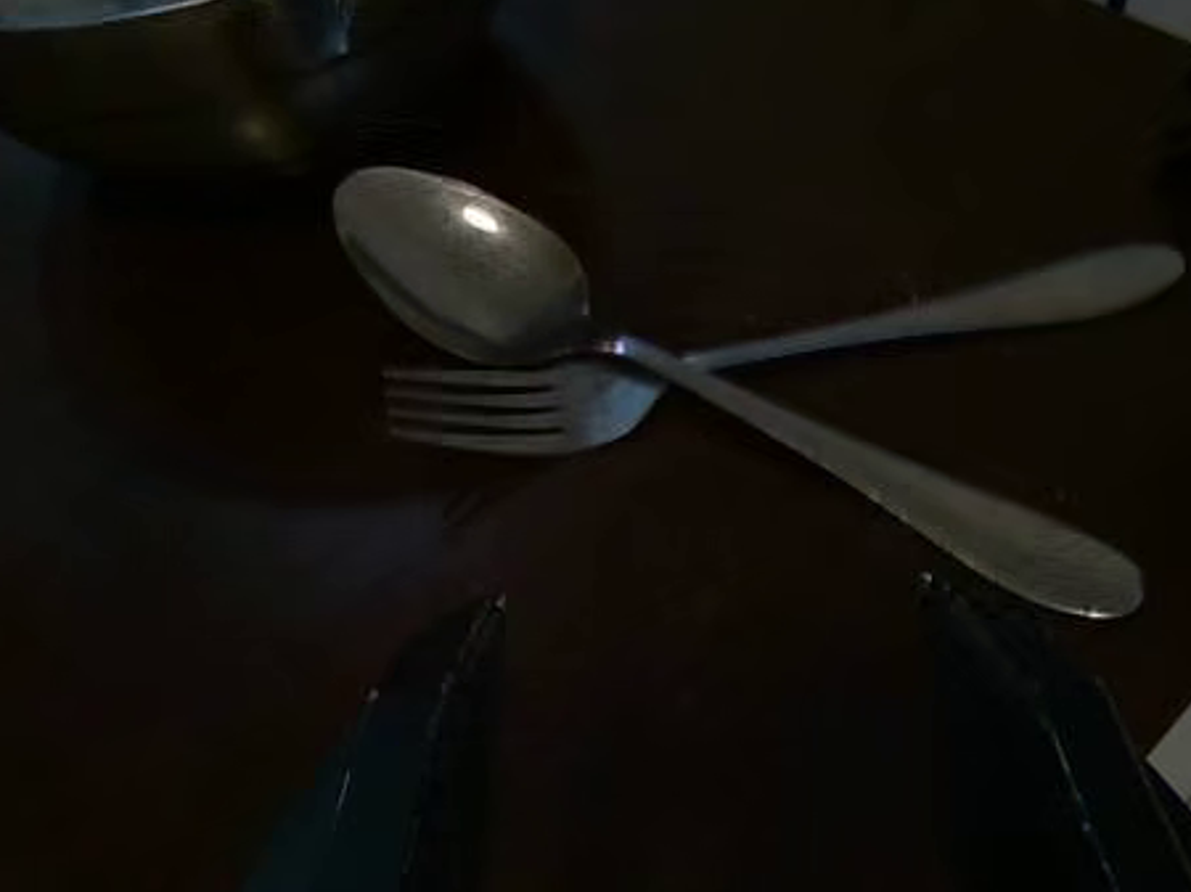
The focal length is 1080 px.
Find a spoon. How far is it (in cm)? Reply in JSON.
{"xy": [485, 281], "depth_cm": 23.1}
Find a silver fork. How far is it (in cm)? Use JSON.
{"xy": [549, 411], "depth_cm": 22.9}
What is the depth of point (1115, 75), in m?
0.272
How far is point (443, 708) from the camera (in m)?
0.087
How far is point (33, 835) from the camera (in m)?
0.188
